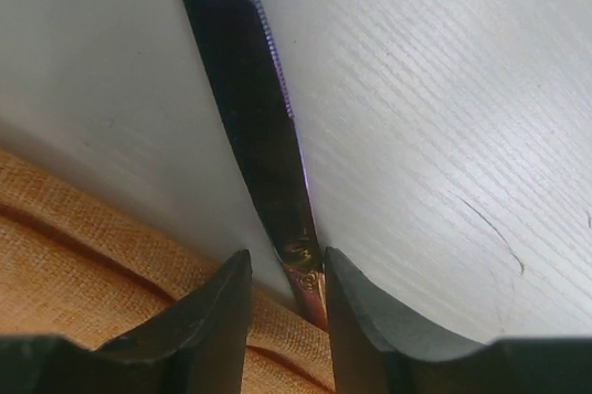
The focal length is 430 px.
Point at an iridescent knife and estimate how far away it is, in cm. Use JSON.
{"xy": [223, 8], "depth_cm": 10.6}
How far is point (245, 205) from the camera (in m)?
0.143
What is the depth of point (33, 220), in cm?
12.4
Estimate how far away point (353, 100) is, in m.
0.126
